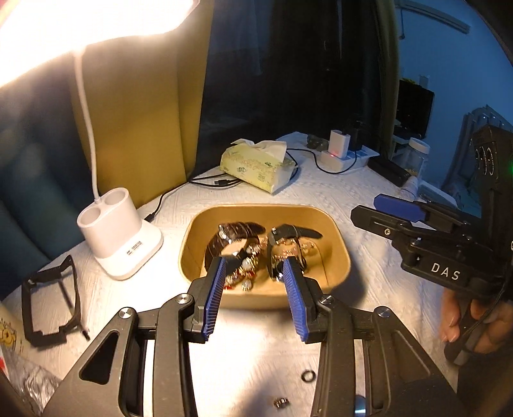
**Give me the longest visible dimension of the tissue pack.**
12.5 cm

